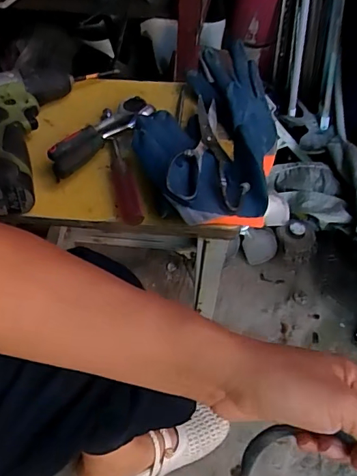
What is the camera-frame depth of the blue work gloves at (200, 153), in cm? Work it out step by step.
Edge pixels: (205, 48), (205, 224)
True size parallel to the image plane ≈ 21.0 cm
Apparent size = 224 - 48 = 176 px
Focal length ≈ 450 px
Distance from the camera = focal length * true size / apparent size = 450 * 21.0 / 176 = 53.7 cm
